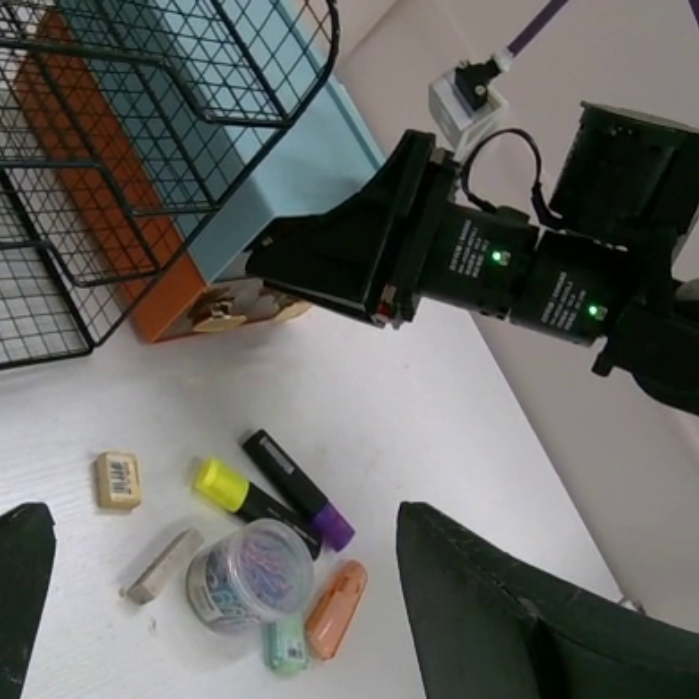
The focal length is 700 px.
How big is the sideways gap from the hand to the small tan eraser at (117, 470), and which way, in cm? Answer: Estimate: 7.2 cm to the left.
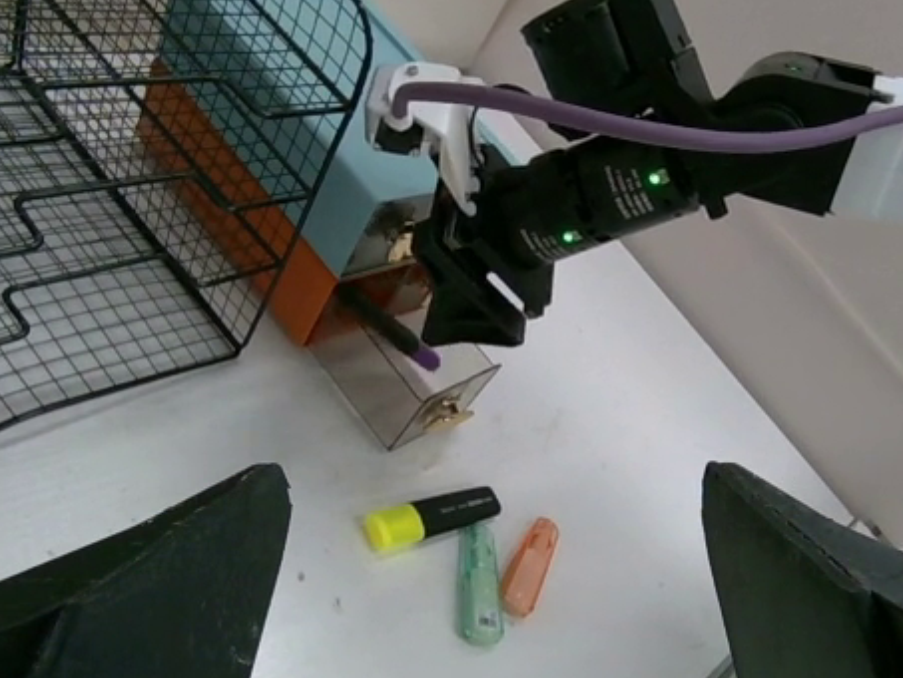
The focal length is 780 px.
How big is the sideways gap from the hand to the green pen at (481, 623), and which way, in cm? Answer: Estimate: 1.8 cm to the left.
